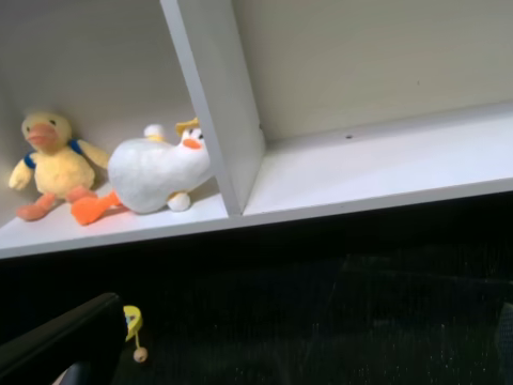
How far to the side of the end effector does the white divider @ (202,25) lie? Probably 8.1cm to the left.
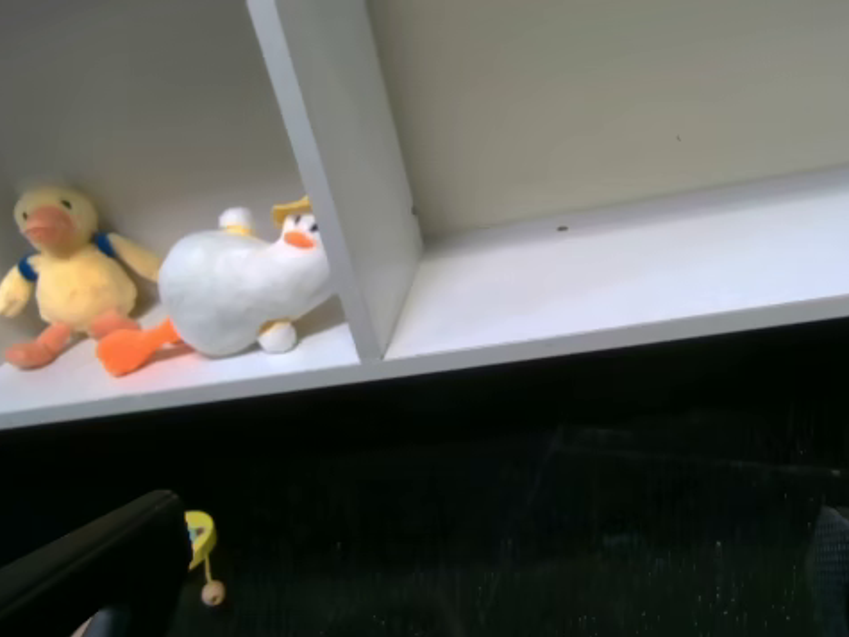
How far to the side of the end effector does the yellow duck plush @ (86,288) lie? Probably 28.8cm to the left.
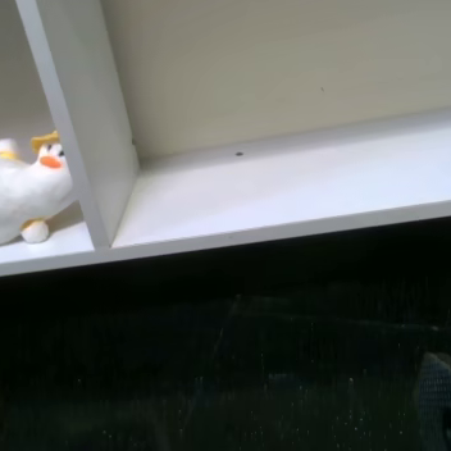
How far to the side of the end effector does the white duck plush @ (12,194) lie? Probably 13.4cm to the left.
